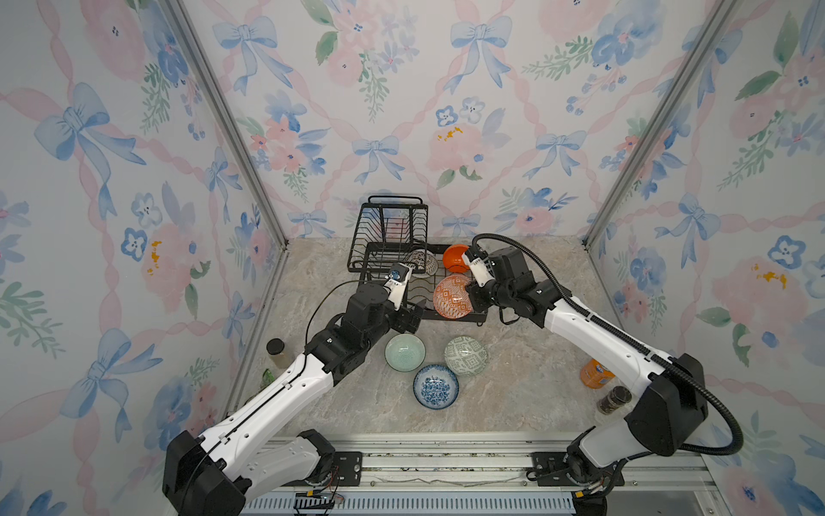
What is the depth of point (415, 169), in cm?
103.9
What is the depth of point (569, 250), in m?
1.21
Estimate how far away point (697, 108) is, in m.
0.80
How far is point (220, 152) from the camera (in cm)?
89.6
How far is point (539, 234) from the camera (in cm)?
125.6
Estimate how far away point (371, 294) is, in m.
0.55
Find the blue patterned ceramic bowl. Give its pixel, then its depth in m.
(436, 386), 0.871 m
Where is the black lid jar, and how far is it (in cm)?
(276, 347), 84.6 cm
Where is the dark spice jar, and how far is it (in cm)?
(612, 402), 78.6 cm
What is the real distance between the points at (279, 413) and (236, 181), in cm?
79.2
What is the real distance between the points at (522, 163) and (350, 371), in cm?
83.4
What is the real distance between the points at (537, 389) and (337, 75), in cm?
98.3
